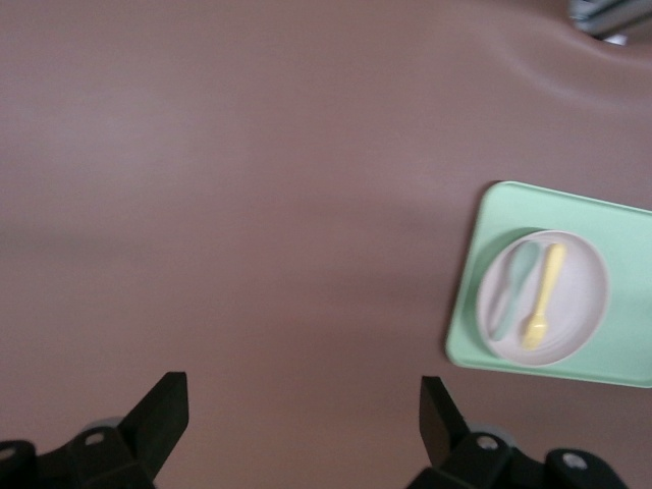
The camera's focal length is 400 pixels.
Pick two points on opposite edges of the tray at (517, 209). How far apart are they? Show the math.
Real span: about 27.1 cm
Opposite edges: (547, 375), (568, 194)
Span in pixels = sqrt((568 - 547)^2 + (375 - 194)^2) = 182 px
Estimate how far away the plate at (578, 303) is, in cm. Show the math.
Real span: about 19.8 cm
Opposite edges: (511, 361), (574, 234)
Span in pixels = sqrt((574 - 511)^2 + (361 - 234)^2) = 142 px
Depth = focal length * real span / span in pixels = 400 * 19.8 / 142 = 55.8 cm
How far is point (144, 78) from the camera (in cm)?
45.2
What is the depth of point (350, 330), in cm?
53.8
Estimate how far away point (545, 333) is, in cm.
56.8
